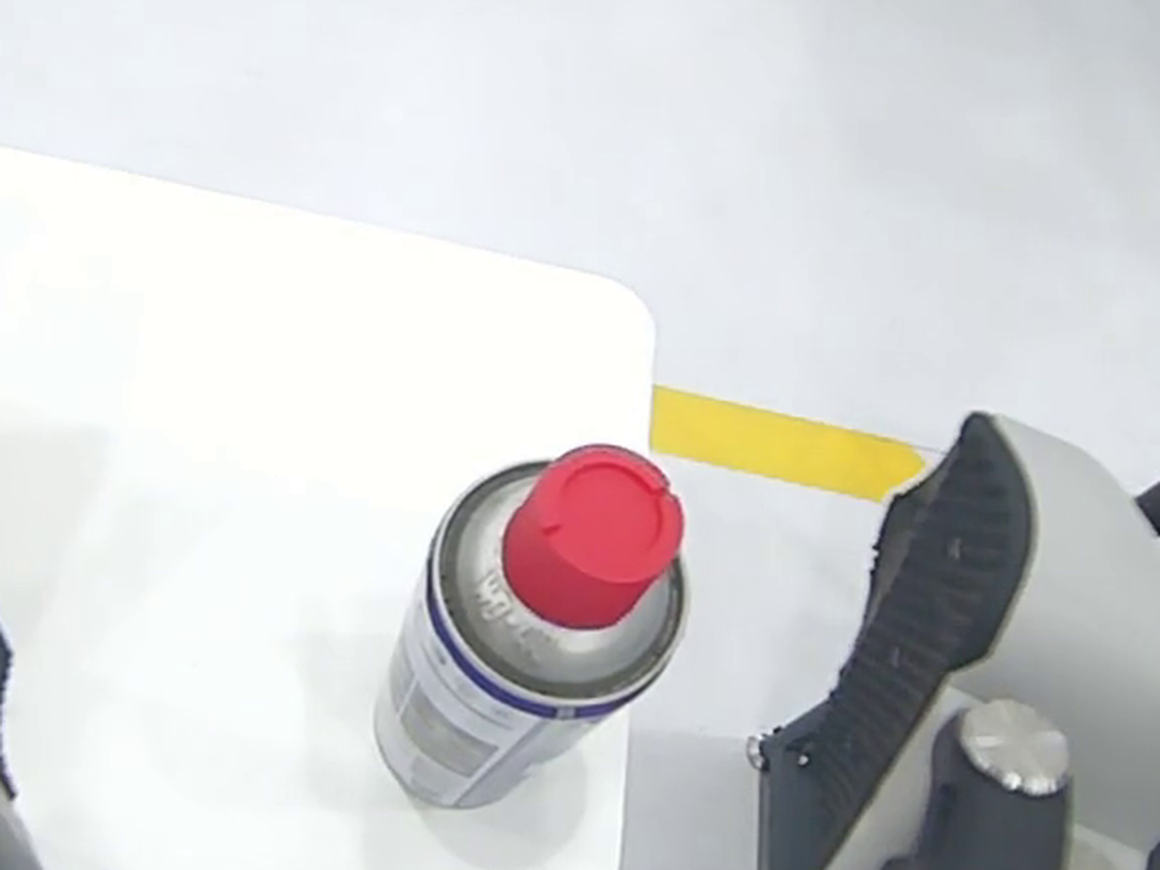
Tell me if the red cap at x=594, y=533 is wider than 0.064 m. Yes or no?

No.

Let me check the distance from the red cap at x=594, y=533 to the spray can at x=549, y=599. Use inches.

0.9 in.

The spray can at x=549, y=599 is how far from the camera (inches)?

8.3 in.

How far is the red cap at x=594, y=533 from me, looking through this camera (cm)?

19.8 cm.

